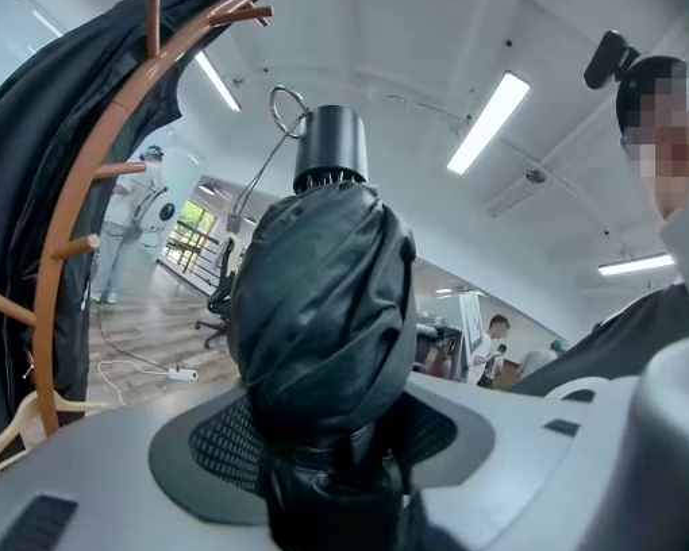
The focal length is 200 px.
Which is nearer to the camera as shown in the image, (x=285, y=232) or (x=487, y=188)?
(x=285, y=232)

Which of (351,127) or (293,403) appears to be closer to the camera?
(293,403)

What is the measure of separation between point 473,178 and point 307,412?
144.86 inches

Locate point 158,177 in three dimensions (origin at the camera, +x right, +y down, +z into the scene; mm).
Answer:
(-1641, -894, 1282)

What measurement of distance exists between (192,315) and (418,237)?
3445 millimetres

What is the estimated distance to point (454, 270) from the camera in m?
3.085

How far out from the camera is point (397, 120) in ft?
8.098

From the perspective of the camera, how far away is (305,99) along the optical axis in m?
2.594

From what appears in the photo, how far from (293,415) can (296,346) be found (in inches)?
1.31

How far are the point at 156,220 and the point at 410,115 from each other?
3207 millimetres

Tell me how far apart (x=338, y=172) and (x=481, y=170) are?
3.480 m

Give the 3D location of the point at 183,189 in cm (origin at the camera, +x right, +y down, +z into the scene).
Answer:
(-301.2, -164.8, 297.8)

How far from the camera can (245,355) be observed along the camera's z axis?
81 mm

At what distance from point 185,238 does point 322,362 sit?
446.9 cm

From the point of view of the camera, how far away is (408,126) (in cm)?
248.0

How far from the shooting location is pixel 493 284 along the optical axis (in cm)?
305.4

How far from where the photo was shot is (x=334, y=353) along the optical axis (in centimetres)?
8.0

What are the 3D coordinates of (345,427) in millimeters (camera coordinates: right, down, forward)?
(2, 68, 80)

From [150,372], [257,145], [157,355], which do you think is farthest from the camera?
[257,145]

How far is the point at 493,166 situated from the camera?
2340 millimetres

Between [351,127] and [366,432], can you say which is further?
[351,127]

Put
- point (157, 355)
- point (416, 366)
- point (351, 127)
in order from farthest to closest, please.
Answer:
point (157, 355)
point (416, 366)
point (351, 127)

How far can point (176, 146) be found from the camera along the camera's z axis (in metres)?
2.472
